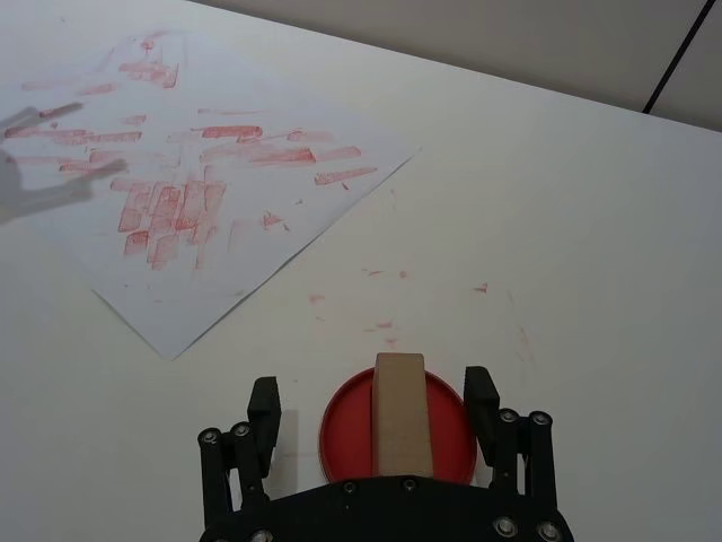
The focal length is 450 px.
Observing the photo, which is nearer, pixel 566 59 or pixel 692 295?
pixel 692 295

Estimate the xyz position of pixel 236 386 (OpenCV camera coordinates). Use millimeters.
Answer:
(-57, 53, 205)

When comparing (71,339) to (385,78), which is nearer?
(71,339)

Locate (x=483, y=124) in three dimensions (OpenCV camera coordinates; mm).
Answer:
(95, -111, 336)

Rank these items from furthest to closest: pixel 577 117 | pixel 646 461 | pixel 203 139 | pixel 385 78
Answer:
pixel 385 78 > pixel 577 117 > pixel 203 139 > pixel 646 461

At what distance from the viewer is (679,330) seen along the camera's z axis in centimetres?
22.9

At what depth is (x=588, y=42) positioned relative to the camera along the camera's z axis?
33.5 centimetres

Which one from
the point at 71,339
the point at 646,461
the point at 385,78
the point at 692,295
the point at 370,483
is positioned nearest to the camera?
the point at 370,483

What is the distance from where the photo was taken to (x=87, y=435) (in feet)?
0.626

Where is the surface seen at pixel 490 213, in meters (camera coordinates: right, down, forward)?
(0.083, -0.036, 0.279)

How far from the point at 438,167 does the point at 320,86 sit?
13.1 centimetres

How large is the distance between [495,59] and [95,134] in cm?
32.2

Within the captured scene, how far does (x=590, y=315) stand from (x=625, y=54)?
223 mm

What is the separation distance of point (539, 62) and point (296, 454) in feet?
1.150

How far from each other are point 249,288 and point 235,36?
0.941 feet

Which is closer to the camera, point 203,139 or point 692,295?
point 692,295

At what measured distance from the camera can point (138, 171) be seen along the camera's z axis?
0.962ft

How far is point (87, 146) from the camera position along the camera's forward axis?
30.7 cm

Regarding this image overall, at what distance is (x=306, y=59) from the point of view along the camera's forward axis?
38.7 centimetres

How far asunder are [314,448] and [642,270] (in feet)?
0.680

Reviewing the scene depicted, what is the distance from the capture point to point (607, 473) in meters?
0.186

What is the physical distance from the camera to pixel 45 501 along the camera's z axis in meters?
0.175

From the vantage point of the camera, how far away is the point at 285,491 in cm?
17.9
